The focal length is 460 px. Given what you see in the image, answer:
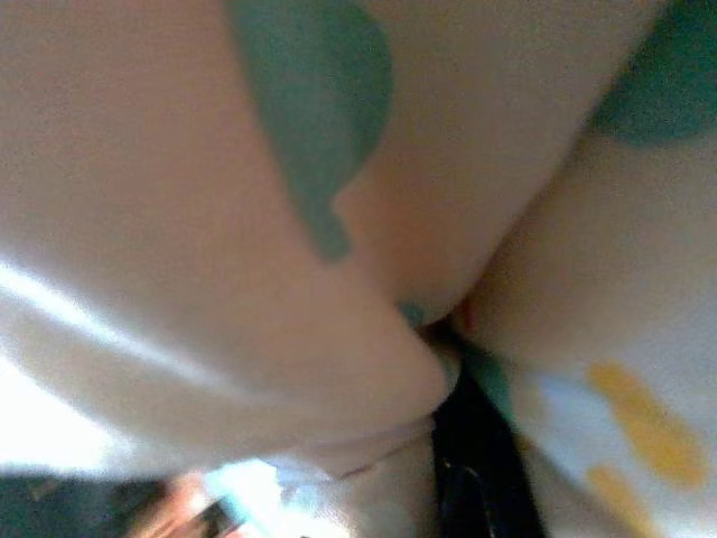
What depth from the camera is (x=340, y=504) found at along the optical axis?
69 mm

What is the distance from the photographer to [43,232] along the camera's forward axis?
6.2 cm

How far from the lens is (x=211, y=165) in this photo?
0.213 ft

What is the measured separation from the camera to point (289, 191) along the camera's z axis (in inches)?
2.91

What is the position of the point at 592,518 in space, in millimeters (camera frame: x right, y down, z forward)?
(34, 38, 67)

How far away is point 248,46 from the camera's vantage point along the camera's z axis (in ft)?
0.224

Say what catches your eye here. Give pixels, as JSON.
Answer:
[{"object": "spotted fabric", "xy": [335, 223]}]

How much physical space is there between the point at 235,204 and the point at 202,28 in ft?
0.076

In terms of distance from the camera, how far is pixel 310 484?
0.073 m

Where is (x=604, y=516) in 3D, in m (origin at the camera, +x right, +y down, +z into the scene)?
(0.036, 0.037, 0.066)

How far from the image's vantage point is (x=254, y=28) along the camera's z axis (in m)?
0.065

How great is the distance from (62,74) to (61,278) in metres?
0.028

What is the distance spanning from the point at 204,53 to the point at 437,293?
4.6 centimetres

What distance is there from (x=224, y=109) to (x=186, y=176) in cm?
1.2

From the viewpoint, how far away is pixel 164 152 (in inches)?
2.44
